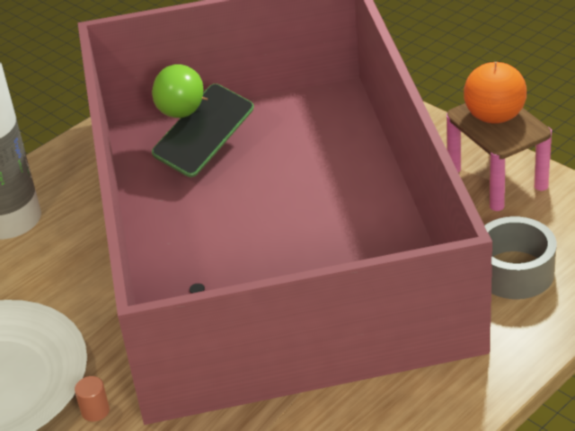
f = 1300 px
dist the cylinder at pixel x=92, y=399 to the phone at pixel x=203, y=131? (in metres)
0.48
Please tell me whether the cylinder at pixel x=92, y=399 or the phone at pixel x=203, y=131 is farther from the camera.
phone
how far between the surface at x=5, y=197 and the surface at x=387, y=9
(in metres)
1.91
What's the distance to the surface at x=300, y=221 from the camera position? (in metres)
1.68
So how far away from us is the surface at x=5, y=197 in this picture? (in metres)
1.68
